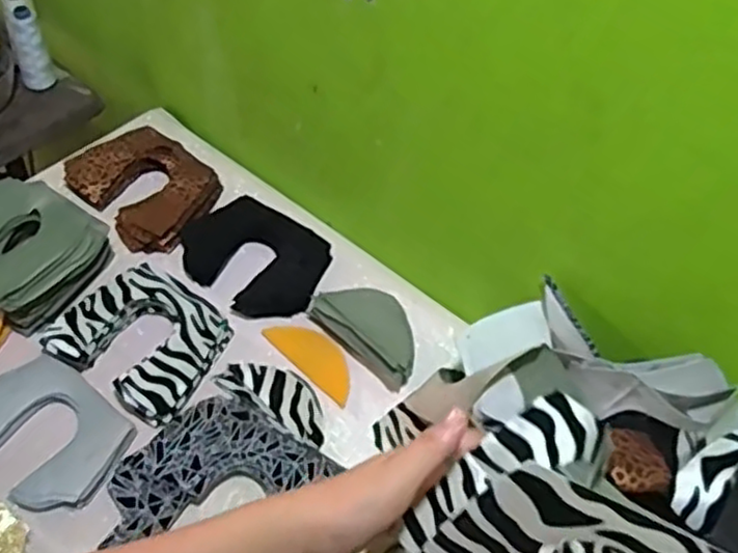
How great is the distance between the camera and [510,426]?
0.42m

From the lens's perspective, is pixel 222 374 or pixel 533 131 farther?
pixel 222 374

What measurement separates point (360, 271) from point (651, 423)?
13.34 inches

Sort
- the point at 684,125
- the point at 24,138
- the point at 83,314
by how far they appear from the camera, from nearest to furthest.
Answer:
the point at 684,125 → the point at 83,314 → the point at 24,138

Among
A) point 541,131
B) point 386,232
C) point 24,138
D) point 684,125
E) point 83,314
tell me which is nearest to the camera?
point 684,125

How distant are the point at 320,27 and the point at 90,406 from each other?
0.42 m

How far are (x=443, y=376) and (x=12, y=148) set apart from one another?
625mm

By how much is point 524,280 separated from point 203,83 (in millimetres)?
465

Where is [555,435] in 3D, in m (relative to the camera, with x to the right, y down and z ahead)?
(0.101, 0.088, 0.422)

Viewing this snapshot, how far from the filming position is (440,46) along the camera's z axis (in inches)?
24.59

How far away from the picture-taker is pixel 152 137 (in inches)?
33.74

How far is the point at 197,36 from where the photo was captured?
33.02 inches

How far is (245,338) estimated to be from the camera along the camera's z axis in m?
0.73

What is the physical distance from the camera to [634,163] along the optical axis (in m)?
0.57

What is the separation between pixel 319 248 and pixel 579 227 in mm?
278

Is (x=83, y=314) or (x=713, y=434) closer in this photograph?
(x=713, y=434)

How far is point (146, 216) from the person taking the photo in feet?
2.62

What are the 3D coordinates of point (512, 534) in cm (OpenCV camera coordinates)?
(6.7, 12.5, 36.9)

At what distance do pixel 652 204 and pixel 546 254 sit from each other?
112 millimetres

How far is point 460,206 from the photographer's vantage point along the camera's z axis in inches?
27.73

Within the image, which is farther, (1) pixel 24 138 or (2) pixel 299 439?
(1) pixel 24 138

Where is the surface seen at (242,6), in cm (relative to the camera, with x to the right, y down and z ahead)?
(-13.6, -28.6, 75.6)

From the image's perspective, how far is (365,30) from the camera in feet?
2.17
